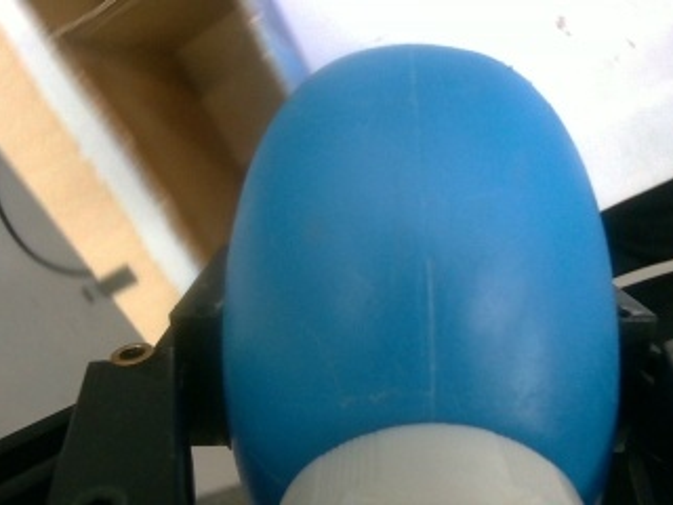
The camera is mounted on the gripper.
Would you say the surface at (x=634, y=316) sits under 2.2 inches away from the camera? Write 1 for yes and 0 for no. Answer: 0
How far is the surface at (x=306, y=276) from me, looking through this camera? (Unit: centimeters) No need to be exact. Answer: Depth: 7 centimeters.
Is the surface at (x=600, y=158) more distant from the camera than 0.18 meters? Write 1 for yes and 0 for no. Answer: 1
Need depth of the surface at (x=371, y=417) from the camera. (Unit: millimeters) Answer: 60 millimeters.
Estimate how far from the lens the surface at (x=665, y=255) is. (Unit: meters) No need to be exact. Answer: Roughly 0.50 meters from the viewpoint.
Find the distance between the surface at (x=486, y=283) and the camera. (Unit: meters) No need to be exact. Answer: I'd say 0.06 meters.
